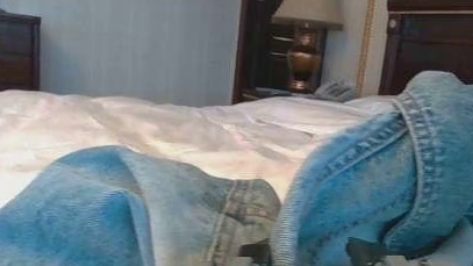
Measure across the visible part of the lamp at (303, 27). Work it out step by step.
Real size ≈ 32.2 cm
Opposite edges: (273, 14), (321, 36)
Size in pixels = √((321 − 273)² + (36 − 14)²) = 53 px
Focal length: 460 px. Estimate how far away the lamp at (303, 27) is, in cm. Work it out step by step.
Distance = focal length × real size ÷ size in pixels = 460 × 32.2 ÷ 53 = 279.5 cm
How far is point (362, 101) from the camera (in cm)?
211.1
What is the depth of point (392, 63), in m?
2.447
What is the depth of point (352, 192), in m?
0.246
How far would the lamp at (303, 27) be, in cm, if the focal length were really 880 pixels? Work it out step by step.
Distance = focal length × real size ÷ size in pixels = 880 × 32.2 ÷ 53 = 534.6 cm
